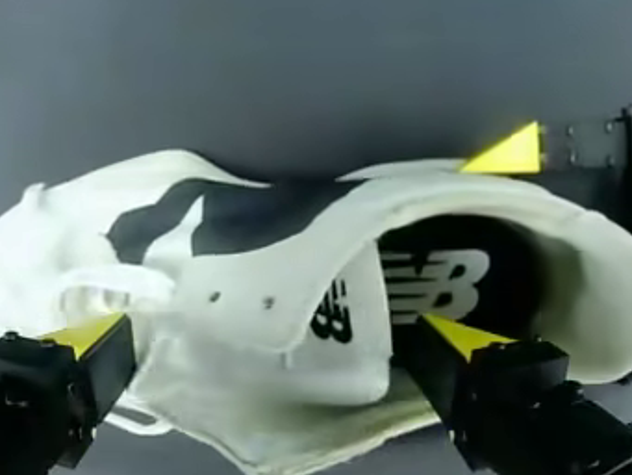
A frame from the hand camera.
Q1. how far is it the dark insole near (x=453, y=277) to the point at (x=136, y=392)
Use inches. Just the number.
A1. 4.9

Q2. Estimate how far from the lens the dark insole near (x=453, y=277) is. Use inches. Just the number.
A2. 6.1

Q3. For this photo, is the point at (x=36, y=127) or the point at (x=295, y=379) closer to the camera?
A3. point at (x=295, y=379)

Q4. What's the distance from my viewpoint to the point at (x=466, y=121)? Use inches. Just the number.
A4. 7.1

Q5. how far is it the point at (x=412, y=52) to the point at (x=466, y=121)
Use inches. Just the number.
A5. 1.7

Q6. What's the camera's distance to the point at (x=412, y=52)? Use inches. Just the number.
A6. 6.9

